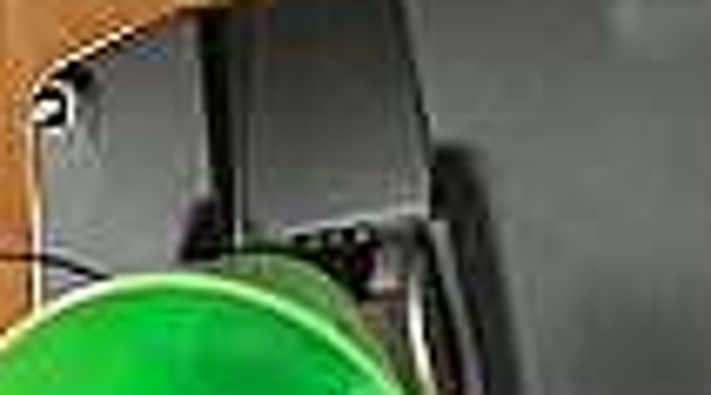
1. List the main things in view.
Green cup-like object, grey gripper parts, thin dark blue line
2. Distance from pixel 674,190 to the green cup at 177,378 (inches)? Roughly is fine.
Approx. 13 inches.
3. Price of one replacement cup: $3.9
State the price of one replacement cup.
$3.9
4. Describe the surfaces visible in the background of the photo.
There is a plain dark grey surface on the right and an orange-brown, wood-like surface at the left edge.
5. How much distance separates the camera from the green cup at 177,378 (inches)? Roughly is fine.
Approx. 7 inches.
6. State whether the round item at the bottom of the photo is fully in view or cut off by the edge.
It is cut off by the edge of the photo.
